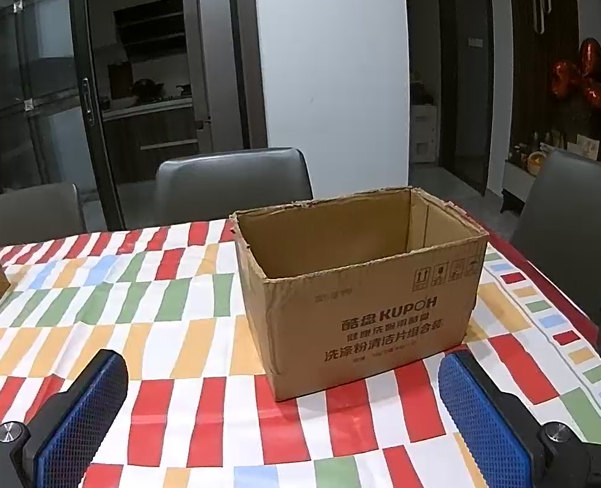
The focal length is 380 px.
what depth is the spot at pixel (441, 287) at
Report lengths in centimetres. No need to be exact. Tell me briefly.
The camera is 35 cm from the spot at pixel (441, 287).
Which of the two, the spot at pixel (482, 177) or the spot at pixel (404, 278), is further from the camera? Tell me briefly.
Farther: the spot at pixel (482, 177)
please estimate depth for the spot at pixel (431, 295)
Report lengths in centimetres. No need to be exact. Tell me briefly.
Close to 35 cm.
